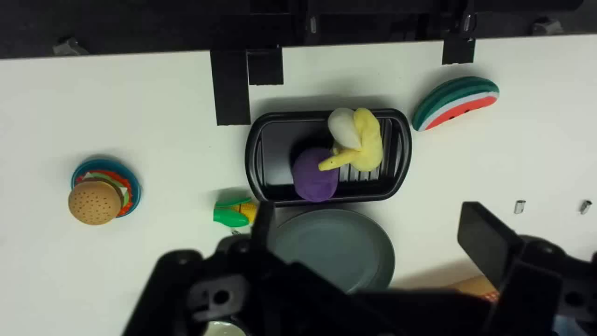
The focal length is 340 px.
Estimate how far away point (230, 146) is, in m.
0.523
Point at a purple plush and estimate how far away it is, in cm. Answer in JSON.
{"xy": [315, 182], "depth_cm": 48.8}
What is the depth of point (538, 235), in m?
0.670
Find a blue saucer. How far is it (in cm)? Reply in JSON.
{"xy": [100, 164], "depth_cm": 50.4}
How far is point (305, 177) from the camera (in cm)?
49.2
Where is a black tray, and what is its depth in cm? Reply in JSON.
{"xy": [285, 132], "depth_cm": 51.4}
